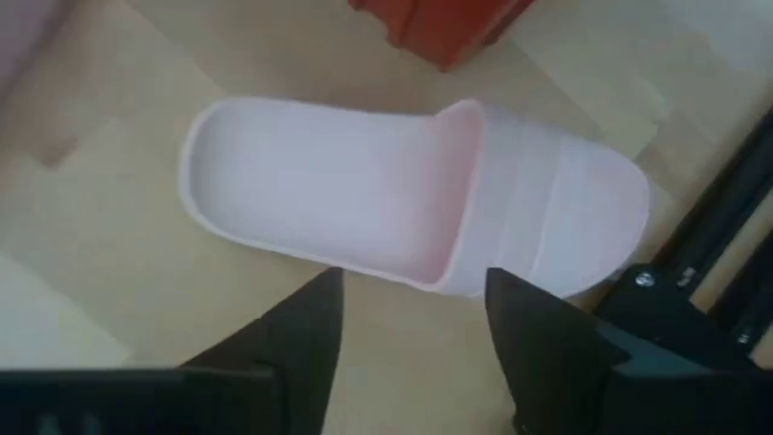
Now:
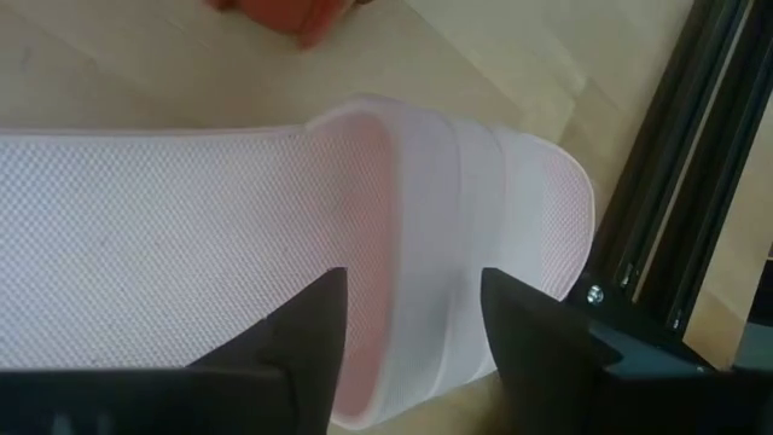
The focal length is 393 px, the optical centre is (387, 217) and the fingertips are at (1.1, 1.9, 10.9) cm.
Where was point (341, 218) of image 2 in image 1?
[442, 176]
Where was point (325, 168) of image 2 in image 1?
[444, 143]
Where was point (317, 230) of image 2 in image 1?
[427, 181]
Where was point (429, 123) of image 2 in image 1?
[512, 121]
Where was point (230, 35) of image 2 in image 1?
[399, 62]
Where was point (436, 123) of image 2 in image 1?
[515, 119]
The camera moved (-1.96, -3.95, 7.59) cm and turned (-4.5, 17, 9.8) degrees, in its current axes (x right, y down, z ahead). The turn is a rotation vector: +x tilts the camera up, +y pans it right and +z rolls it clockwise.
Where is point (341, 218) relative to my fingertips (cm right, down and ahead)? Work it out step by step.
Match in image 1: (442, 176)
Lens distortion: small
Without the rotation = (442, 176) rotated by (4.5, -17, -9.8) degrees = (314, 145)
Parallax in y = 145 − 218 = -73 px
Pixels from centre = 145 − 217 = -72 px
Depth = (focal length × move down − pixels from centre × move ahead) ÷ parallax = (393 × (-3.95) − (-72) × 7.59) ÷ (-73) = (-1552.35 − (-546.48)) ÷ (-73) = -1005.87 ÷ (-73) = 13.8 cm
Right of the camera = (x − centre x) × depth ÷ focal length = (341 − 387) × 13.8 ÷ 393 = -1.6 cm
Down from the camera = (y − centre y) × depth ÷ focal length = (218 − 217) × 13.8 ÷ 393 = 0.0 cm
From the fingertips = (right, down, depth) − fingertips = (-1.6, 0.0, 13.8) − (1.1, 1.9, 10.9) = (-2.7, -1.9, 2.9) cm
Between the fingers? no
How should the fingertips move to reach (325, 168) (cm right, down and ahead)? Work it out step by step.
Match in image 1: (444, 143)
Lens distortion: small
Without the rotation = (444, 143) rotated by (4.5, -17, -9.8) degrees = (310, 111)
Parallax in y = 111 − 168 = -57 px
Pixels from centre = 111 − 217 = -106 px
Depth = (focal length × move down − pixels from centre × move ahead) ÷ parallax = (393 × (-3.95) − (-106) × 7.59) ÷ (-57) = (-1552.35 − (-804.54)) ÷ (-57) = -747.81 ÷ (-57) = 13.1 cm
Right of the camera = (x − centre x) × depth ÷ focal length = (325 − 387) × 13.1 ÷ 393 = -2.1 cm
Down from the camera = (y − centre y) × depth ÷ focal length = (168 − 217) × 13.1 ÷ 393 = -1.6 cm
From the fingertips = (right, down, depth) − fingertips = (-2.1, -1.6, 13.1) − (1.1, 1.9, 10.9) = (-3.2, -3.5, 2.2) cm
Between the fingers? no
